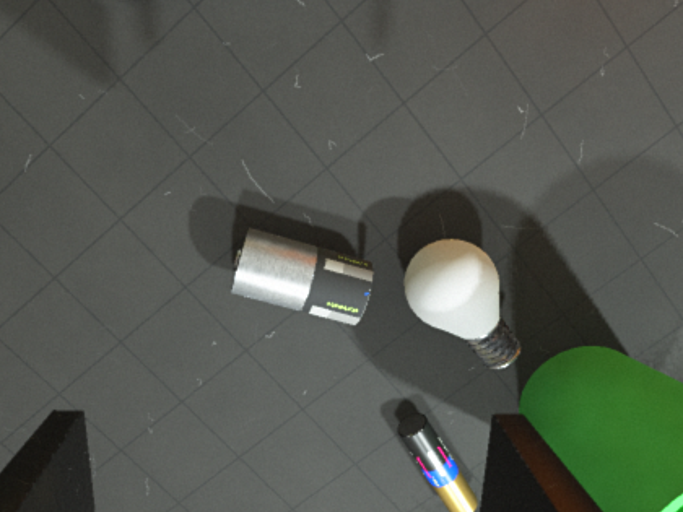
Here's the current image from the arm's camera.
Report the depth value at the cup at x=669, y=455.
approximately 0.164 m
i need the depth for point x=96, y=442
approximately 0.230 m
How far is the battery at x=303, y=277 to the cup at x=669, y=455?
approximately 0.123 m
Is the bulb at x=462, y=298 nearer to the camera than point x=662, y=345, or the other way round?
the bulb at x=462, y=298
Is the camera more than 0.096 m away from the battery at x=303, y=277?
yep
Point x=96, y=442 from the bulb at x=462, y=298, distance?
approximately 0.172 m
At what distance from the camera does point x=480, y=309 appear?
approximately 0.196 m
